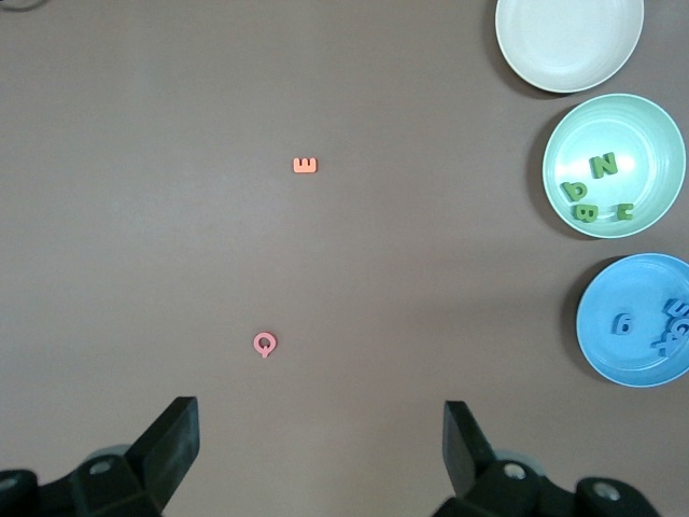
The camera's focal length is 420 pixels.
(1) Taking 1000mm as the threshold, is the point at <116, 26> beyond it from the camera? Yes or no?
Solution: No.
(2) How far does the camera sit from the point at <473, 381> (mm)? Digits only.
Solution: 636
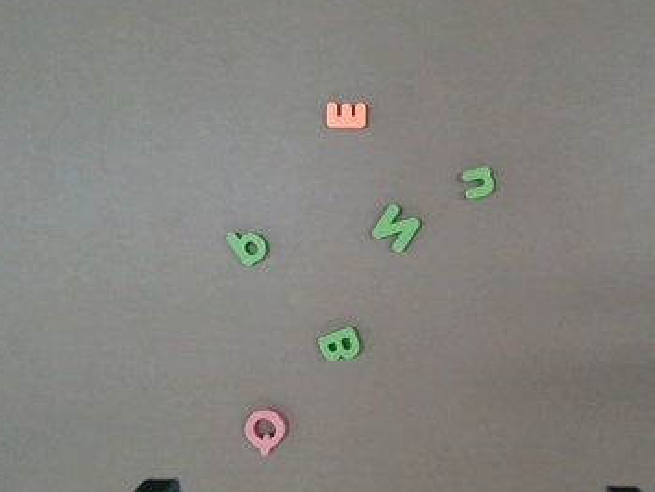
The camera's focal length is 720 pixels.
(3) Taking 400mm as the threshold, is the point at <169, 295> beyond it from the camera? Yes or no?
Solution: Yes.
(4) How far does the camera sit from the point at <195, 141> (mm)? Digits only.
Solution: 622
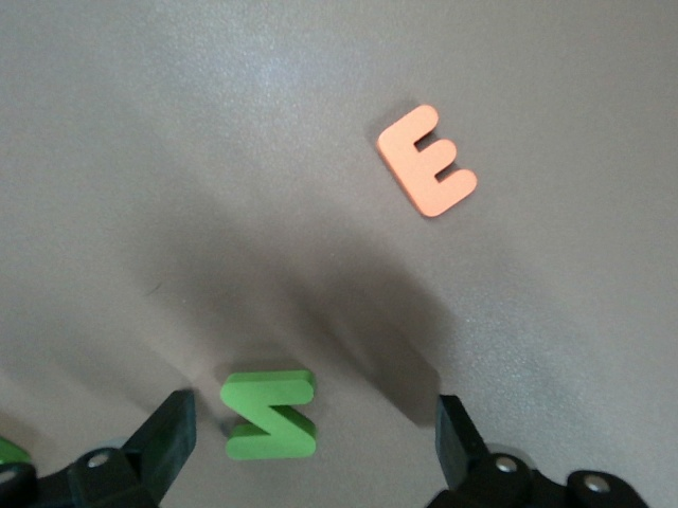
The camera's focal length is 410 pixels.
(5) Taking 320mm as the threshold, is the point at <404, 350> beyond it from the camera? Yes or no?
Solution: No.
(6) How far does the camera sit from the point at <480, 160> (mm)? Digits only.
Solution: 137
